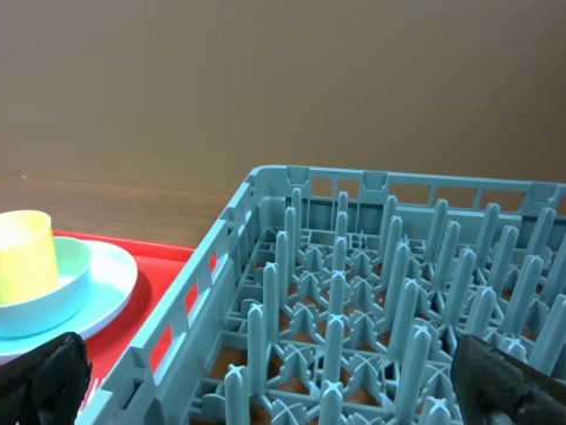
Tell me the x, y, z offset in mm from the gripper's fingertips to the yellow cup, along camera axes x right, y down, z forward.
=> [-240, -3, 253]
